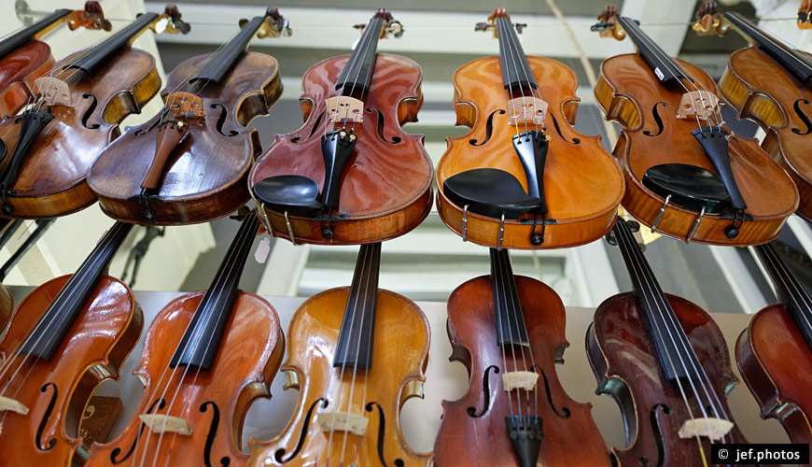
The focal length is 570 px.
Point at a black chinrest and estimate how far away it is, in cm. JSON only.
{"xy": [490, 193], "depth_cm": 62.0}
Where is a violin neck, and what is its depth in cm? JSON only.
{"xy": [216, 304], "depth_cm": 69.0}
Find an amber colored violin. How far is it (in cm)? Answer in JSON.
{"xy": [686, 148], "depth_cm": 74.1}
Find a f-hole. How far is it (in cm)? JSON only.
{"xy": [484, 393], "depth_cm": 59.4}
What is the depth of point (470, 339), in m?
0.657
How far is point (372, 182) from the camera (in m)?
0.677
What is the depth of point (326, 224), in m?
0.630
